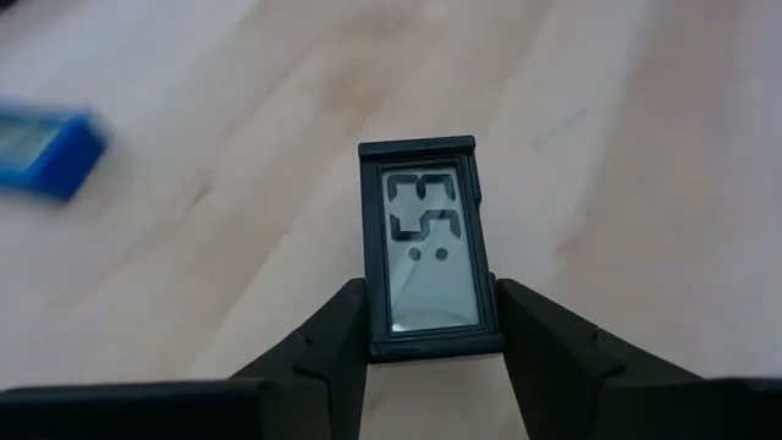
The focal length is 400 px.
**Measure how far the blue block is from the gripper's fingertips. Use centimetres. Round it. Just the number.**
15

